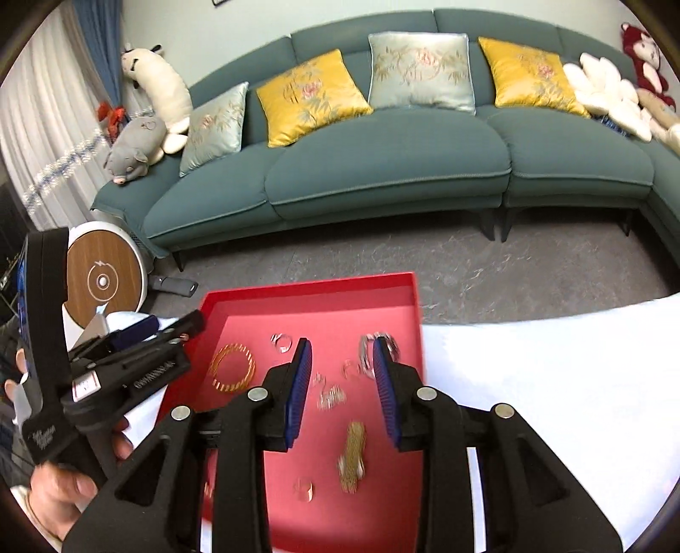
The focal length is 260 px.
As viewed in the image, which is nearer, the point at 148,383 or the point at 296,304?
the point at 148,383

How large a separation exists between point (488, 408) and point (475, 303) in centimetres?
56.0

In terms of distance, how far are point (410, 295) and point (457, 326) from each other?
0.055 metres

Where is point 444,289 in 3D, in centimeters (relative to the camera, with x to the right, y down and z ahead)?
(30.5, 4.1, 72.5)

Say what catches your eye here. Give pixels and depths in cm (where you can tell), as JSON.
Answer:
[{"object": "red tray", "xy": [315, 293], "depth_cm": 26.3}, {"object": "gold watch", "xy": [352, 457], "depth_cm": 16.5}, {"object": "gold bangle", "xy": [233, 366]}, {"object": "silver chain bracelet", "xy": [364, 356]}, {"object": "cloth-covered table", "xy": [553, 383], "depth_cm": 15.5}, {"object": "silver ring", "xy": [281, 342]}]

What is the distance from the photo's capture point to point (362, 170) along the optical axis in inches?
24.96

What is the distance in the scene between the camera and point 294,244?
108.0 cm

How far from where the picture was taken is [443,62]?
66.5 centimetres

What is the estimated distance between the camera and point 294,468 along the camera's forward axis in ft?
0.569

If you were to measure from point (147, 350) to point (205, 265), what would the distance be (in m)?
1.204

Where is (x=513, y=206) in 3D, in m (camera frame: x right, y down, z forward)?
(0.535, -0.214, 0.658)

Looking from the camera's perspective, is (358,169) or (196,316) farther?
(358,169)

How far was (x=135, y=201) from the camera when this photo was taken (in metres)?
0.905

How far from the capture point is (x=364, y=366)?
22.8cm

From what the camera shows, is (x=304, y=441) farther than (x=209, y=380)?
No

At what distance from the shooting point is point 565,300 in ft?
1.823

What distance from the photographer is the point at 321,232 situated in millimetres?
1087

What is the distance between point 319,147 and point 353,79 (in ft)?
1.534
